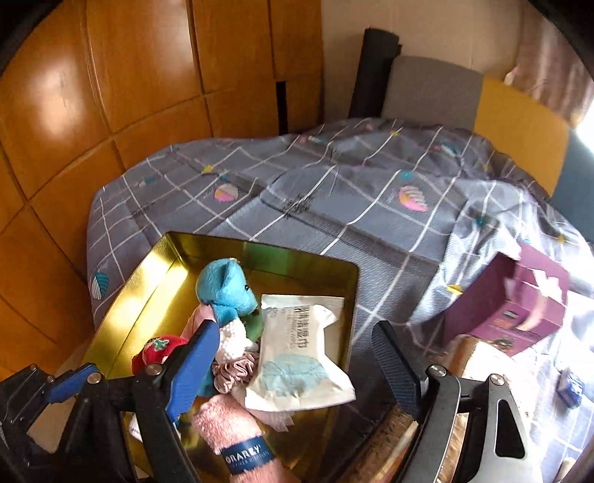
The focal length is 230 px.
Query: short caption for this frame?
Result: Gripper over a gold tray on a bed
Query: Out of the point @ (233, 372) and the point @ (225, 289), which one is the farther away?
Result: point @ (225, 289)
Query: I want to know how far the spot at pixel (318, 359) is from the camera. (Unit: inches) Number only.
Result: 6.1
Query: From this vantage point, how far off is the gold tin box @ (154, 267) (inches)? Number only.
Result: 11.2
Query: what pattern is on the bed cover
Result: White grid lines with small colorful motifs on grey-blue
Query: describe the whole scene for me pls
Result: Two black gripper jaws reach over a bed with a rumpled patterned cover, next to a curved wood panel. A shiny gold tray on the left holds soft items, a white packet and a rolled pink cloth with a dark band. A purple box and a small blue item sit off to the right.
